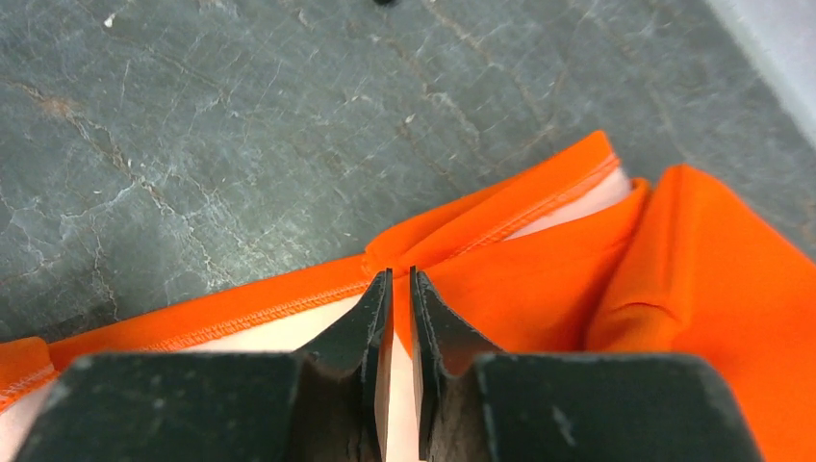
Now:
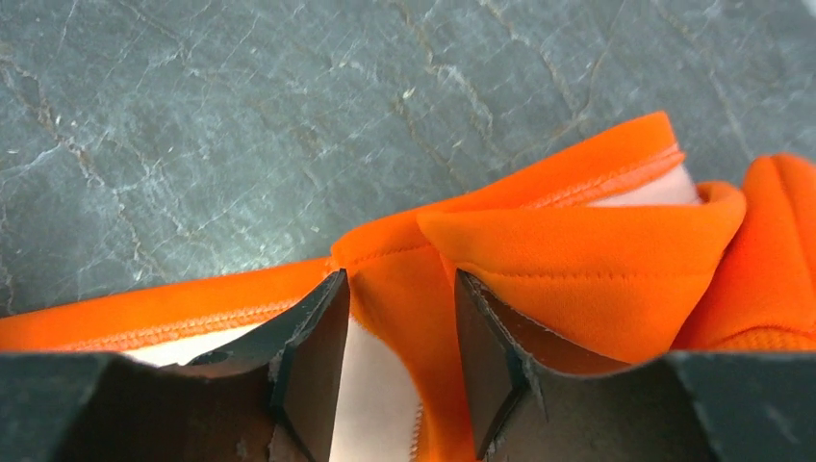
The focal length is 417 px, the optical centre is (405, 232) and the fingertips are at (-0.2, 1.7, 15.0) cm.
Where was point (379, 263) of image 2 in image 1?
[403, 257]
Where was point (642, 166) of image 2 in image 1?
[585, 179]
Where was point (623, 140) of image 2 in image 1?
[571, 159]
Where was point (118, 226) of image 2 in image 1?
[191, 245]
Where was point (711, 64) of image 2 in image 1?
[648, 75]
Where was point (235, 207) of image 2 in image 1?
[281, 222]
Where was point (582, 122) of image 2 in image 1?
[549, 131]
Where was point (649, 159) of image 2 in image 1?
[590, 172]
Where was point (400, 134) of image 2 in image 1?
[406, 152]
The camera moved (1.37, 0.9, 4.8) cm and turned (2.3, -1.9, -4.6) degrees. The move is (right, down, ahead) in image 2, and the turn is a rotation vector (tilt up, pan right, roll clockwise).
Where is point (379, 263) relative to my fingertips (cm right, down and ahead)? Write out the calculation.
Match in image 1: (403, 257)
Lens distortion: small
With the camera's turn undone = (403, 257) rotated by (-2.3, 1.9, 4.6) degrees = (414, 274)
Shift in x = 414 - 379 = 35 px
Pixels from centre = 414 - 405 = 9 px
Depth = (focal length × move right - pixels from centre × move ahead) / shift = (417 × 1.37 - 9 × 4.8) / 35 = (571.29 - 43.2) / 35 = 528.09 / 35 = 15.1 cm
Right of the camera = (x - centre x) × depth / focal length = (379 - 405) × 15.1 / 417 = -0.9 cm
Down from the camera = (y - centre y) × depth / focal length = (263 - 232) × 15.1 / 417 = 1.1 cm
Offset = (right, down, depth) - fingertips = (-0.9, 1.1, 15.1) - (-0.2, 1.7, 15.0) = (-0.7, -0.6, 0.1) cm
Would closing now pinch that exact spot? maybe
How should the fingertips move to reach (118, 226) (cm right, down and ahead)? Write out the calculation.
Match in image 1: (191, 245)
Lens distortion: small
With the camera's turn undone = (191, 245) rotated by (-2.3, 1.9, 4.6) degrees = (207, 245)
Shift in x = 207 - 118 = 89 px
Pixels from centre = 207 - 405 = -198 px
Depth = (focal length × move right - pixels from centre × move ahead) / shift = (417 × 1.37 - (-198) × 4.8) / 89 = (571.29 - (-950.4)) / 89 = 1521.69 / 89 = 17.1 cm
Right of the camera = (x - centre x) × depth / focal length = (118 - 405) × 17.1 / 417 = -11.8 cm
Down from the camera = (y - centre y) × depth / focal length = (226 - 232) × 17.1 / 417 = -0.2 cm
Offset = (right, down, depth) - fingertips = (-11.8, -0.2, 17.1) - (-0.2, 1.7, 15.0) = (-11.6, -1.9, 2.1) cm
Would closing now pinch that exact spot? no
